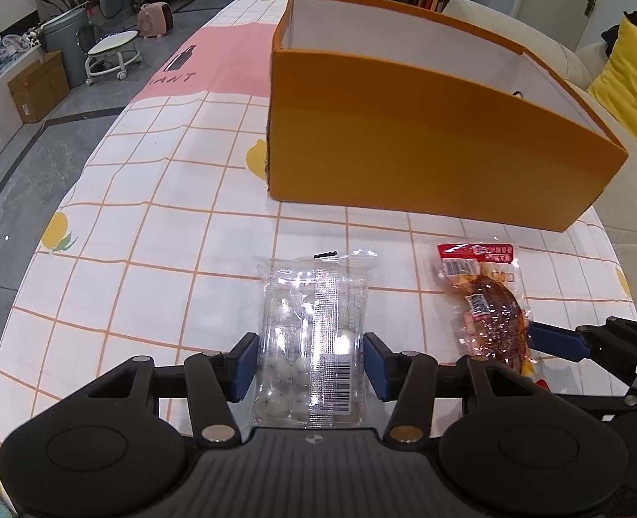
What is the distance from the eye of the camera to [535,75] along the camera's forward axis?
0.274m

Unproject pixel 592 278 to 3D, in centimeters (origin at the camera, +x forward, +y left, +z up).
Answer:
(23.4, -27.4, -1.8)

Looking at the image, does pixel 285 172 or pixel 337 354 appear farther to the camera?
pixel 285 172

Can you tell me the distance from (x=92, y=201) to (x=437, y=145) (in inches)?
10.39

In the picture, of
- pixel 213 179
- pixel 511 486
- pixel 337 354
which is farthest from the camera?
pixel 213 179

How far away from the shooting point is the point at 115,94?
1.025 metres

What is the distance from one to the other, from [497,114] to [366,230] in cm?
12.2

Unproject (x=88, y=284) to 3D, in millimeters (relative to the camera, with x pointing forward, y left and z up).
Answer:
(177, 156, -17)

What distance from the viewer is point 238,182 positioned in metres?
0.238

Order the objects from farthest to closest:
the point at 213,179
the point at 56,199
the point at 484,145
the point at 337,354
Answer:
the point at 56,199, the point at 213,179, the point at 484,145, the point at 337,354

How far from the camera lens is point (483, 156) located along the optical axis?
188mm

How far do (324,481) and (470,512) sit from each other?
27mm

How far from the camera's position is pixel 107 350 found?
157 mm

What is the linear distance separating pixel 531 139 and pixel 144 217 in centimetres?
27.8

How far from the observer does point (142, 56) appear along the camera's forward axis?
4.125 feet

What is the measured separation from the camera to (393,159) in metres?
0.196

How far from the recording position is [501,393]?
80 millimetres

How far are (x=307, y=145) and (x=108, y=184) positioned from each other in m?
0.174

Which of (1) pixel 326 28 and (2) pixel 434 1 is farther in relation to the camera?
(2) pixel 434 1

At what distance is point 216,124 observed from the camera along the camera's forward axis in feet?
0.903

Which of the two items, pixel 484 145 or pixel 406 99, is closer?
pixel 406 99

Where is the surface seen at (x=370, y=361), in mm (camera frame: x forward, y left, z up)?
(129, -22, -43)

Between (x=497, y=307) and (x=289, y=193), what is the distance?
15.9cm
